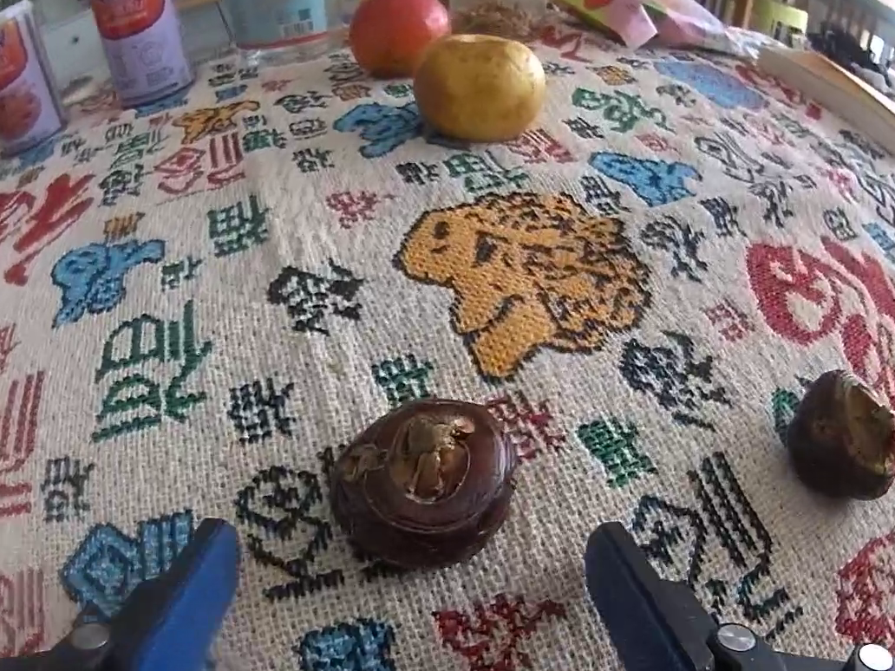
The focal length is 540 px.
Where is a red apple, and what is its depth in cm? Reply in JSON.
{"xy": [399, 20], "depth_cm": 27.5}
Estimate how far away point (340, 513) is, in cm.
12.4
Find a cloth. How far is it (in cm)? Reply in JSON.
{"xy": [173, 306], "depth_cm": 18.7}
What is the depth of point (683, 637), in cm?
7.1
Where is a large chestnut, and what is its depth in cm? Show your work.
Pixel: (423, 485)
Edges: (333, 470), (510, 495)
Apparent size = √((510 − 333)² + (495 − 470)²) = 179 px
Actual size ≈ 4.2 cm
Depth = focal length × actual size / apparent size = 540 × 4.2 / 179 = 12.7 cm
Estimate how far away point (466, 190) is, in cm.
22.0
